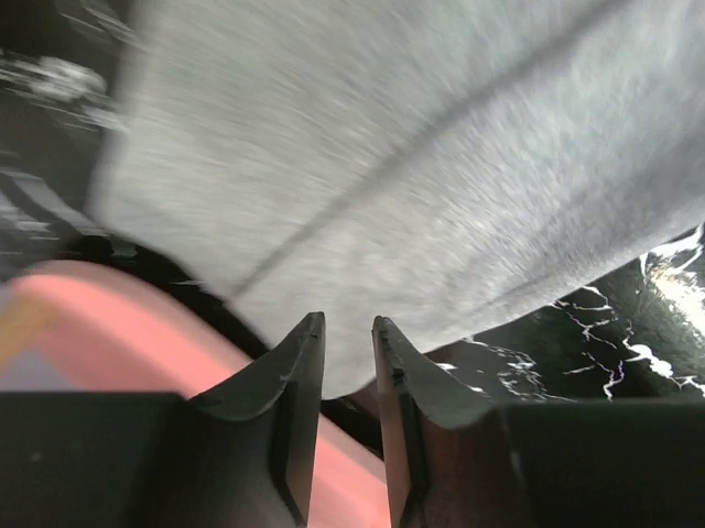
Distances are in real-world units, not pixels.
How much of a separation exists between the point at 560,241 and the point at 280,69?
13.4 centimetres

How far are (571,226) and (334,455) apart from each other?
237mm

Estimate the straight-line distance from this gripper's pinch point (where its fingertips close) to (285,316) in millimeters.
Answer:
127

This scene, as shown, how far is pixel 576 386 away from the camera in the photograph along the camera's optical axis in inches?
9.40

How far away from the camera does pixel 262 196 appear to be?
8.30 inches

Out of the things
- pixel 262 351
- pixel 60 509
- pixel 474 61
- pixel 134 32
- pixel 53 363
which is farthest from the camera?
pixel 53 363

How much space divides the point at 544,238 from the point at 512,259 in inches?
0.69

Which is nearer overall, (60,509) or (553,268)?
(60,509)

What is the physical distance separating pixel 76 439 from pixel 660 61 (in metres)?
0.167

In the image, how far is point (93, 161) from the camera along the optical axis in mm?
227

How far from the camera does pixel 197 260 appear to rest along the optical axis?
0.833 ft

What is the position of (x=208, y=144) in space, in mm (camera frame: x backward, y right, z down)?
(-199, -68, -57)

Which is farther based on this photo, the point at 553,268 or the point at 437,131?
the point at 553,268

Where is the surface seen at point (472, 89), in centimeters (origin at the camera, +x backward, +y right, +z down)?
(-15.2, 4.2, -6.4)

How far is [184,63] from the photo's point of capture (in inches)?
6.91

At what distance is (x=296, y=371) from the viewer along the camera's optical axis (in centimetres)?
9.3

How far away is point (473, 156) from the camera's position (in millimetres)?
168

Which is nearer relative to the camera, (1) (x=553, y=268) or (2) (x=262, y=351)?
(1) (x=553, y=268)

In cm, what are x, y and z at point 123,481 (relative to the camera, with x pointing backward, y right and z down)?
(-3.0, -1.6, 1.5)

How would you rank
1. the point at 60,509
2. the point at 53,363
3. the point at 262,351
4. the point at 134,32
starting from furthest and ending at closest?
the point at 53,363
the point at 262,351
the point at 134,32
the point at 60,509

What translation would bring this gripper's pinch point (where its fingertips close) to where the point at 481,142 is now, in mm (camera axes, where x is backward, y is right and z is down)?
(-15, 51, -67)

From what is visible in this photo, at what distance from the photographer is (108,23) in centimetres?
17.4

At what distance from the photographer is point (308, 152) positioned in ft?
0.615

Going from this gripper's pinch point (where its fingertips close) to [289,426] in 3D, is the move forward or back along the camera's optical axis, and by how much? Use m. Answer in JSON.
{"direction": "back", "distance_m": 0.070}

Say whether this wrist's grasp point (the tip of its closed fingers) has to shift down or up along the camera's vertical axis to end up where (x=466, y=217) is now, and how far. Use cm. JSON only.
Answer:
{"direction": "up", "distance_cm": 4.1}

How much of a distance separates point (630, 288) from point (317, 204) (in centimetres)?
14.6

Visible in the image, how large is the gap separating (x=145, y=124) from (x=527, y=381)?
24.4cm
